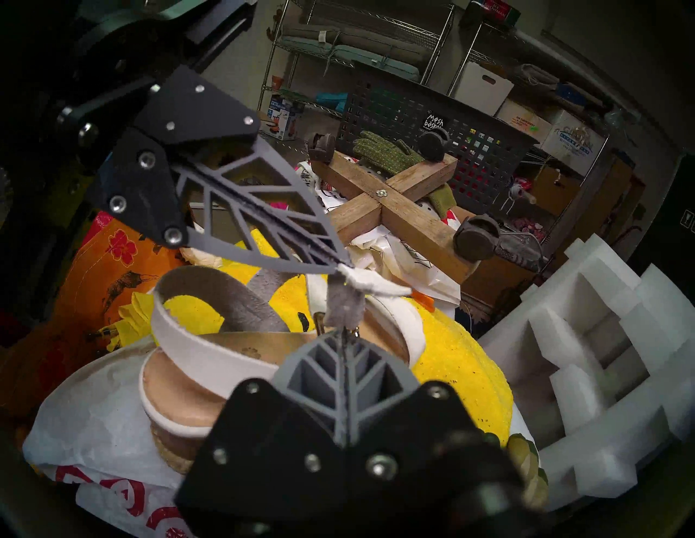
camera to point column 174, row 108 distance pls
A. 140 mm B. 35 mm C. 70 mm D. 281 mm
C
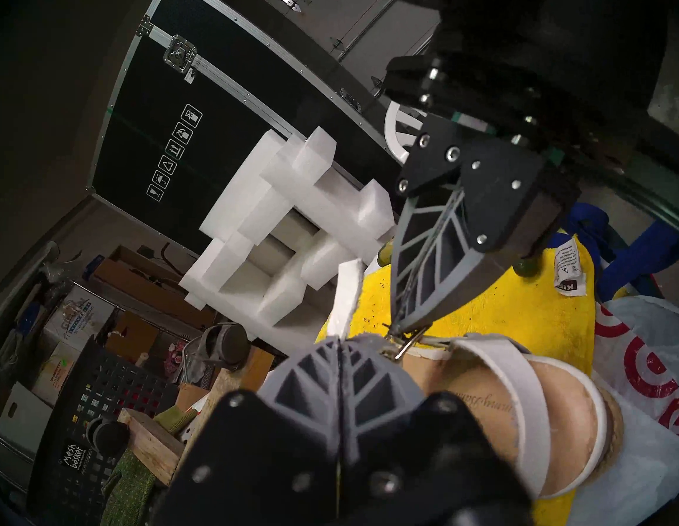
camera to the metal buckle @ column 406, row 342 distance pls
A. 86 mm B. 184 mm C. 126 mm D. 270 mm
C
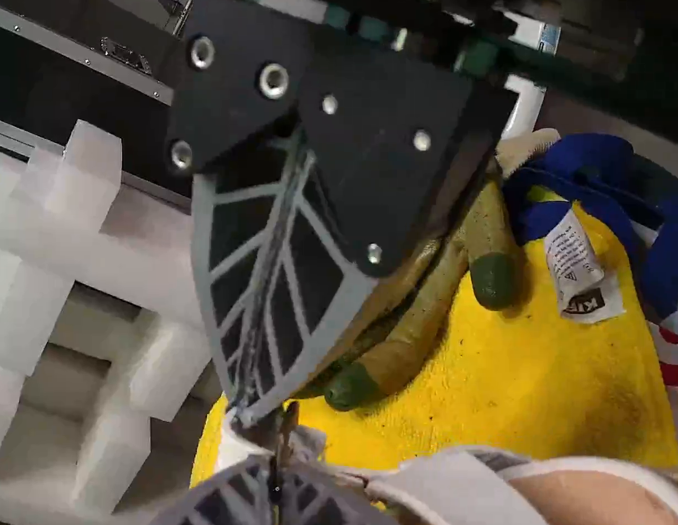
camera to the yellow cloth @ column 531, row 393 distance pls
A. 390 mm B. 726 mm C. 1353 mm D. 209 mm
D
